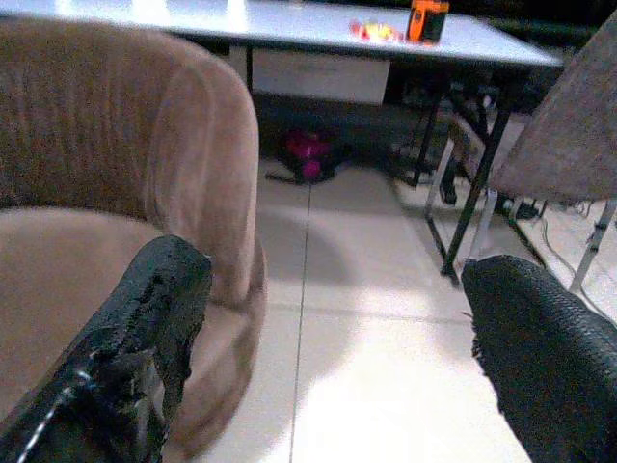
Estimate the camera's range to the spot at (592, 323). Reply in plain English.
Judging by eye, the spot at (592, 323) is 6.9 centimeters from the camera.
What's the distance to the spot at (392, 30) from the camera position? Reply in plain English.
The spot at (392, 30) appears at a camera distance of 100.8 centimeters.
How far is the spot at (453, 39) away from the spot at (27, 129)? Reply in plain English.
The estimated distance from the spot at (27, 129) to the spot at (453, 39) is 101.6 centimeters.
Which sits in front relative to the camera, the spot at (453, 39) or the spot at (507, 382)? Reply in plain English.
Between the spot at (507, 382) and the spot at (453, 39), the nearer to the camera turns out to be the spot at (507, 382).
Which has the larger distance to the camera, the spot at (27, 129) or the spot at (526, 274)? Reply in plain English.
Comparing how far the spot at (27, 129) and the spot at (526, 274) are from the camera, the farther is the spot at (27, 129).
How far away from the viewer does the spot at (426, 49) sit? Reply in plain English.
In camera coordinates, the spot at (426, 49) has a depth of 91.2 centimeters.
